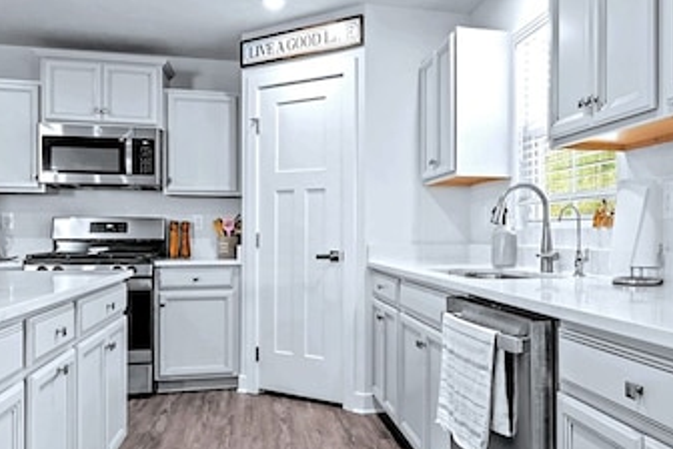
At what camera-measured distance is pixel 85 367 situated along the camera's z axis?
2.61 meters

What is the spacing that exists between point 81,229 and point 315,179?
6.70ft

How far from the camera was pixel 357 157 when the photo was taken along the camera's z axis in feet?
13.7

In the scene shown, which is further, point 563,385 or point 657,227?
point 657,227

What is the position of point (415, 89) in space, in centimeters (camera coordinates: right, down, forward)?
(52, -86, 422)

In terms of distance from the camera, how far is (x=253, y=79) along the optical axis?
471 centimetres

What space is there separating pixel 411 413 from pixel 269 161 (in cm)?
219

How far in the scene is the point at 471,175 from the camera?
137 inches

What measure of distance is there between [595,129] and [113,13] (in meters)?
3.51

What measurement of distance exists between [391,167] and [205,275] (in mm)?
1605

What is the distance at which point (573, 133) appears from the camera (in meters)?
2.21

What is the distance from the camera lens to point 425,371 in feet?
9.13

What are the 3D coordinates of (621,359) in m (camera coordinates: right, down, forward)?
(0.60, 0.29, 1.32)

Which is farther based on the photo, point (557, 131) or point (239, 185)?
point (239, 185)

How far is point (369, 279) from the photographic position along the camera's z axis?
13.5ft

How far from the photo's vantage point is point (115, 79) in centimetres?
506

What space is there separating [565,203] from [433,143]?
1107mm

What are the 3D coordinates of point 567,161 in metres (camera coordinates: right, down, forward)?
(1.07, -0.29, 2.97)

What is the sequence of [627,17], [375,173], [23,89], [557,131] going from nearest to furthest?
[627,17] → [557,131] → [375,173] → [23,89]

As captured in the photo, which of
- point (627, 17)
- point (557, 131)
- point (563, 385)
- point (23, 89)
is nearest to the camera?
point (563, 385)

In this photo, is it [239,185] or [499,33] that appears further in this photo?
[239,185]

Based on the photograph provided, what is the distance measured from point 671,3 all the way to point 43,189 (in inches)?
180

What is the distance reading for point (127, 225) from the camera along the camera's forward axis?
211 inches
